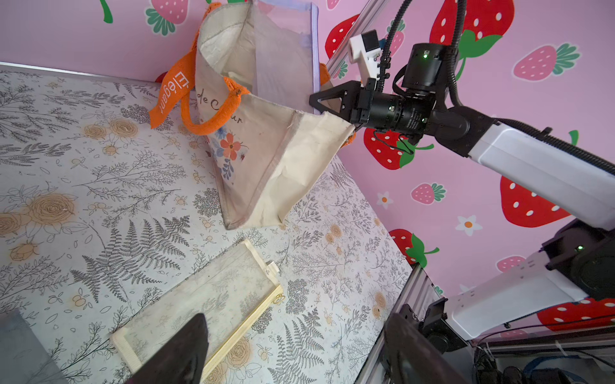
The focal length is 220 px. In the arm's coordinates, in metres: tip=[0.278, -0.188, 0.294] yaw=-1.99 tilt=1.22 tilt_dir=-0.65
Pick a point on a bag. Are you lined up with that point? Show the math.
Bag: pixel (274, 146)
Spot straight below the gripper: (184, 365)
Offset right in the picture ≈ 0.017 m
Offset up in the picture ≈ 0.231 m
Picture right, in the arm's axes = (cos(yaw), sin(yaw)) = (cos(-1.99), sin(-1.99)) = (-0.407, -0.913)
Picture up, in the arm's axes = (-sin(yaw), cos(yaw)) = (0.913, -0.407)
Move = offset right × picture right + offset up × picture up = 0.017 × (-0.407, -0.913) + 0.231 × (0.913, -0.407) = (0.204, -0.110) m
Goal = tip + move = (0.278, -0.188) + (0.204, -0.110) = (0.482, -0.298) m
Distance to move = √(0.204² + (-0.110)²) = 0.232 m
Lined up (within 0.02 m)? 0.232 ≥ 0.02, so no
